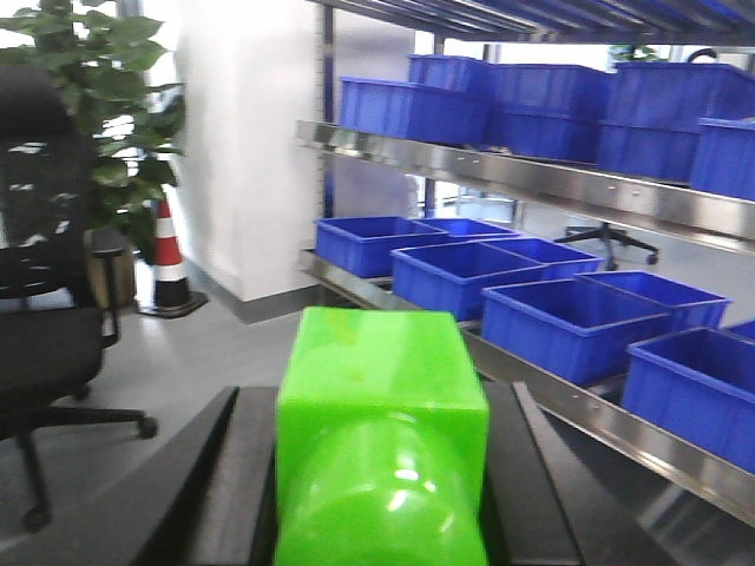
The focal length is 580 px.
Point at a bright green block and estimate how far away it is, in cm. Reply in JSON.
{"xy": [380, 377], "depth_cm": 8.9}
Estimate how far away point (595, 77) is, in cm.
184.7
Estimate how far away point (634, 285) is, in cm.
195.0
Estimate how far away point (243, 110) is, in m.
2.218
